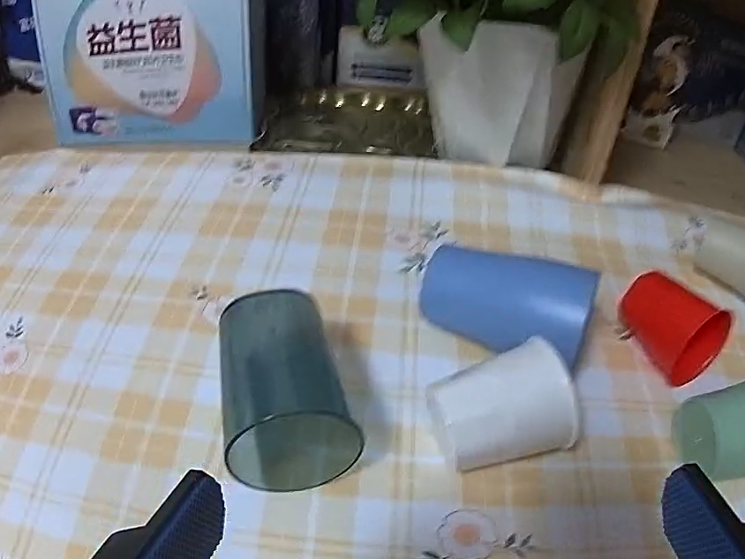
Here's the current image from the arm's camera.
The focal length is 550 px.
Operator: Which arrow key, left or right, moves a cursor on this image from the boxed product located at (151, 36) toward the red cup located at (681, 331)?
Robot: right
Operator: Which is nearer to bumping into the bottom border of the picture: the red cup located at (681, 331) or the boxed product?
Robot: the red cup
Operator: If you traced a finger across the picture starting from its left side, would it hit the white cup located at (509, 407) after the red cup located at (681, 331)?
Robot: no
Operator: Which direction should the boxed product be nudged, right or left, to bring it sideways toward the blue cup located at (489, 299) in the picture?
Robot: right
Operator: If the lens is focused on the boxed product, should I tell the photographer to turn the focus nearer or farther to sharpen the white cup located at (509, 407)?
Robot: nearer
